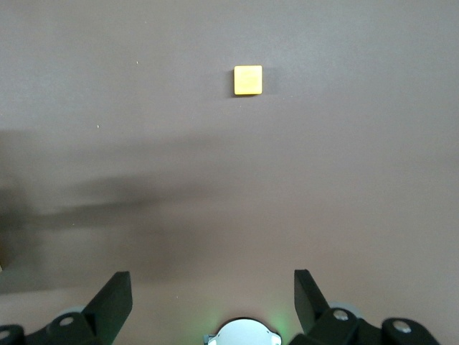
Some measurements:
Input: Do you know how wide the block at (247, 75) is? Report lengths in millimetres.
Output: Approx. 50 millimetres
